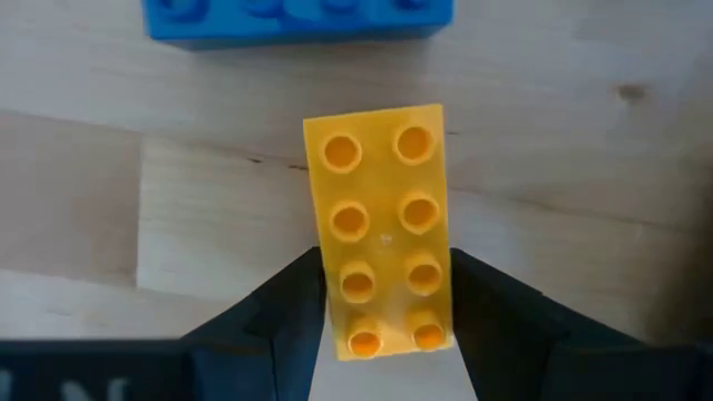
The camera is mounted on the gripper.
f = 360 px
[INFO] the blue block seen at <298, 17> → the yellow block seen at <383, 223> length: 1.9 inches.
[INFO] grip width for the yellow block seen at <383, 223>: 1.2 inches.
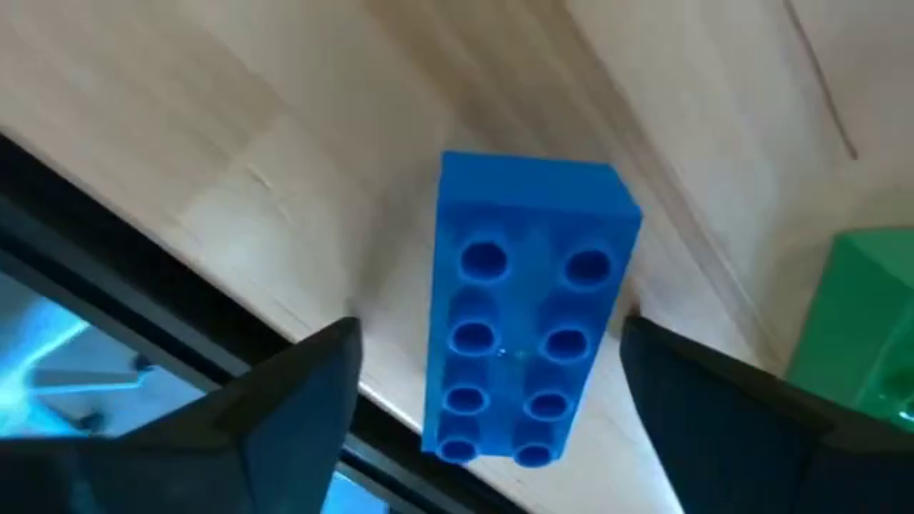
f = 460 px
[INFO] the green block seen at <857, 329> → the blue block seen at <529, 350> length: 2.7 inches.
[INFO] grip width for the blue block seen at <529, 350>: 1.2 inches.
